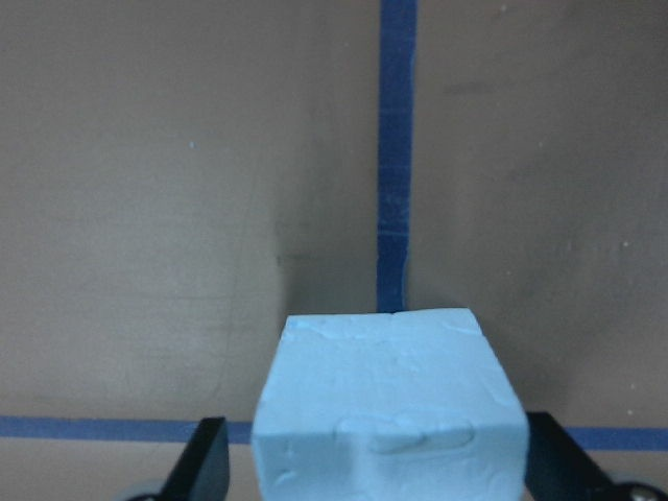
In this image, the depth of the spot at column 329, row 339 is roughly 0.137 m.
Relative to the camera, the spot at column 289, row 264 sits at a depth of 0.154 m.
From the viewpoint of this photo, the spot at column 555, row 410 is 0.166 m away.
As the crow flies, the spot at column 555, row 410 to the spot at column 476, row 238 is 0.069 m.
The spot at column 473, row 261 appears at a camera distance of 0.150 m.
Of the spot at column 527, row 371 and the spot at column 419, row 403, the camera is closer to the spot at column 419, row 403.
